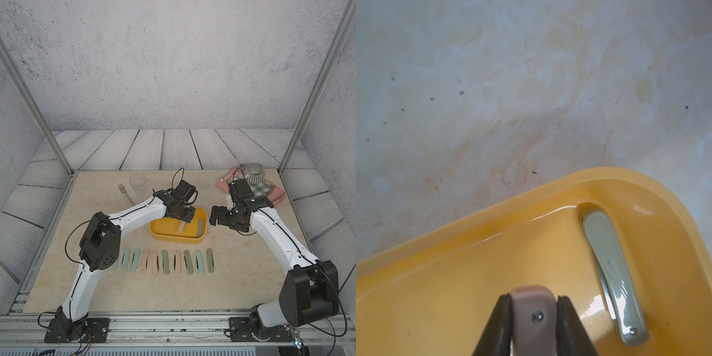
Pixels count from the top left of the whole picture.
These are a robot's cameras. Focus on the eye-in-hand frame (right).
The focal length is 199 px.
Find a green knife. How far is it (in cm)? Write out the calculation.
Pixel: (614, 270)
Edges: (601, 282), (629, 273)
Apparent span = √((629 − 601)² + (282 − 273)²) = 29 px
Physical span ≈ 2.0 cm
Depth = focal length × physical span ÷ apparent span = 199 × 2.0 ÷ 29 = 13.7 cm
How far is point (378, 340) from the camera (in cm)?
12.9
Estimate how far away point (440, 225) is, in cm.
13.9
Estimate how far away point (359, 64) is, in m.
0.140
